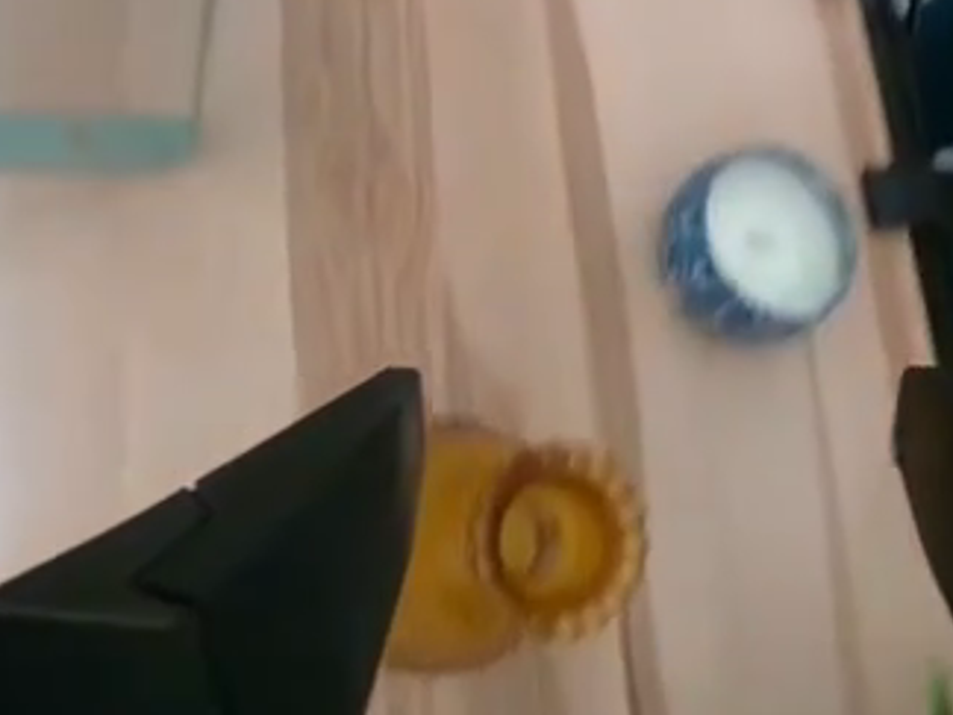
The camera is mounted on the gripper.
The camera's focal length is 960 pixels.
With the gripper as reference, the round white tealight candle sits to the right.
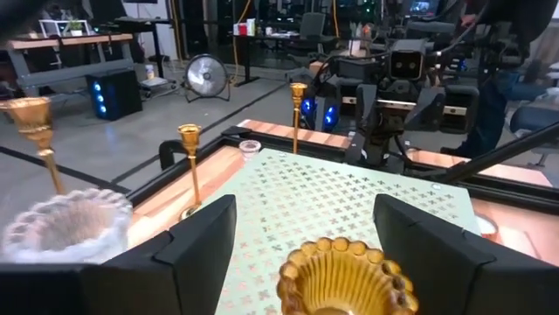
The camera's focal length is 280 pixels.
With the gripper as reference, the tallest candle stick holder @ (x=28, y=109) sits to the left.
